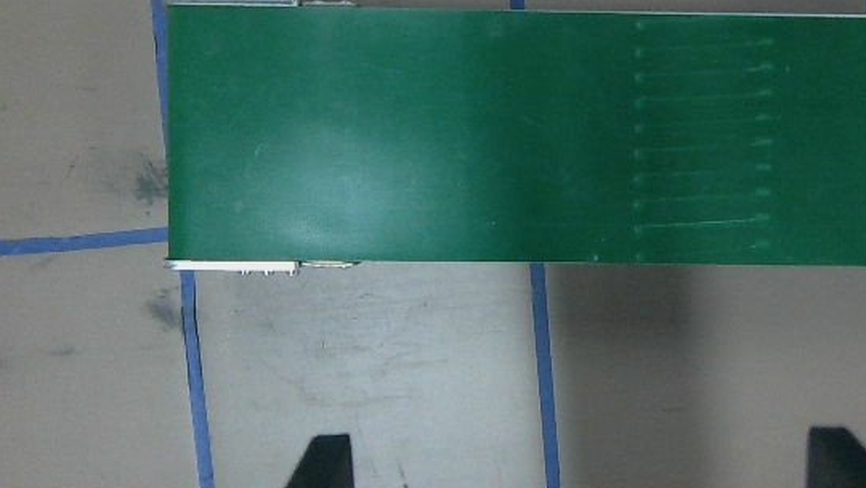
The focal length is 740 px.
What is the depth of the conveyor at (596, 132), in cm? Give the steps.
Actual size ≈ 14.9 cm
Edge pixels: (595, 262), (597, 13)
Apparent size = sqrt((597 - 595)^2 + (262 - 13)^2) = 249 px
Distance from the camera = focal length * actual size / apparent size = 740 * 14.9 / 249 = 44.3 cm
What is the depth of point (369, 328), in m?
0.518
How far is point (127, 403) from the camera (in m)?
0.519
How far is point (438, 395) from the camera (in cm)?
52.1
